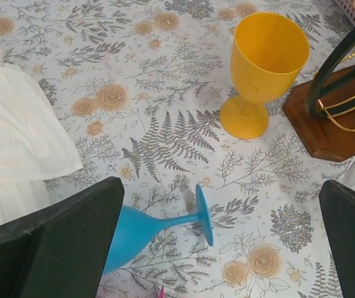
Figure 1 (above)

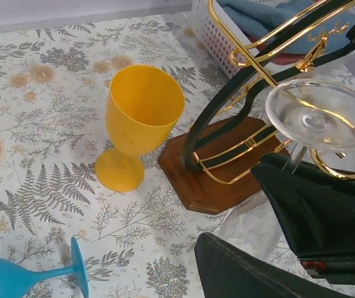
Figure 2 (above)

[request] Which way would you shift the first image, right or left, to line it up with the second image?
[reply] Left.
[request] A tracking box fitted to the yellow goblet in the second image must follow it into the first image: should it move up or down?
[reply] Up.
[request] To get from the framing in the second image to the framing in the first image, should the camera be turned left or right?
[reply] Left.
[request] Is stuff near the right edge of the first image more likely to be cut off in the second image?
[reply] No.
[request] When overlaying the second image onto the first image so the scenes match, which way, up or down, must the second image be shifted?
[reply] Up.
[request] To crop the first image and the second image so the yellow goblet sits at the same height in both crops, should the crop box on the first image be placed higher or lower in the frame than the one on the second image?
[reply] Higher.
